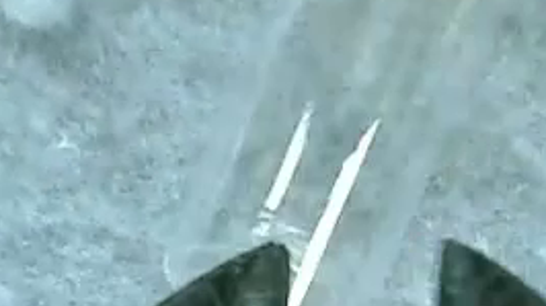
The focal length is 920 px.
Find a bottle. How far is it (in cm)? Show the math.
Location: (323, 173)
Opposite edges: (296, 0), (471, 72)
Size in pixels = √((471 - 296)² + (72 - 0)²) = 189 px
Real size ≈ 4.0 cm
Distance from the camera = focal length · real size / size in pixels = 920 · 4.0 / 189 = 19.5 cm
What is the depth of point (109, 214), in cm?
20.0
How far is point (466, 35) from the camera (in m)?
0.194
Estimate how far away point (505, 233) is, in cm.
20.1
